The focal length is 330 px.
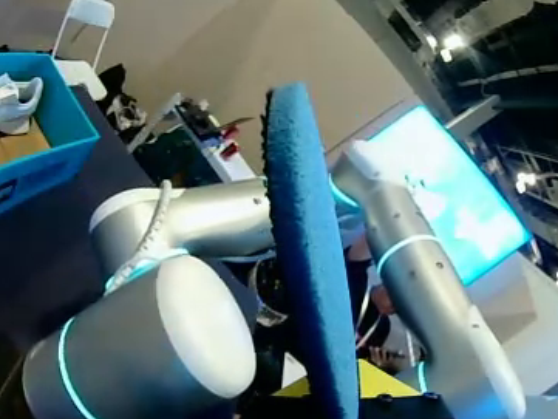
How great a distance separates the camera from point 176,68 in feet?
7.606

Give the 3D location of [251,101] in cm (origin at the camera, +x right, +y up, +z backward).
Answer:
(-22.4, 77.6, -227.8)

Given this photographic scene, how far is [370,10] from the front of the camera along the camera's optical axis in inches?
209.96

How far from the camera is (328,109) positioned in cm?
217.3

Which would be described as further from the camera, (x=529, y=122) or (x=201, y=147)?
(x=529, y=122)

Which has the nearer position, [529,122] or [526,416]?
[526,416]

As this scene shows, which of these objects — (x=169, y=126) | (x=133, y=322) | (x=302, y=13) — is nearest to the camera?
(x=133, y=322)

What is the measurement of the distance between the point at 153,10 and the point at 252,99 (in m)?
1.106

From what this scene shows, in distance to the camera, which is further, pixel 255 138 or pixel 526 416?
pixel 255 138

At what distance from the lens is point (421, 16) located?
5110mm

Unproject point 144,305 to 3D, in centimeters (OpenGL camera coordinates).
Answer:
(-7.6, -4.9, -16.4)

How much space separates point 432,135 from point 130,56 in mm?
2322

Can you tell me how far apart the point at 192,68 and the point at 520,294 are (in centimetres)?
316.5

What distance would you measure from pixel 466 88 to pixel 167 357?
7058 mm

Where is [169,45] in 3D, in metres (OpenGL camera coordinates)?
(-0.921, 1.273, -2.251)

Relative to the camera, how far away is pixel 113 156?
2.910 feet

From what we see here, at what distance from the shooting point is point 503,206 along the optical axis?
54.42 inches

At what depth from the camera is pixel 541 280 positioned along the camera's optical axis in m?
2.336

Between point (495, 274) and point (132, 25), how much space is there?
3372 mm

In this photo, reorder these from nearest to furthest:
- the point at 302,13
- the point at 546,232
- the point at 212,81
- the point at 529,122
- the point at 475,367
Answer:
the point at 475,367, the point at 302,13, the point at 212,81, the point at 529,122, the point at 546,232

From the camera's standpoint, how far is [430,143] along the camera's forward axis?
5.548ft

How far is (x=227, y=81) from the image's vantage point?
2.281 metres

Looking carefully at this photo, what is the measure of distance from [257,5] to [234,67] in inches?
20.23
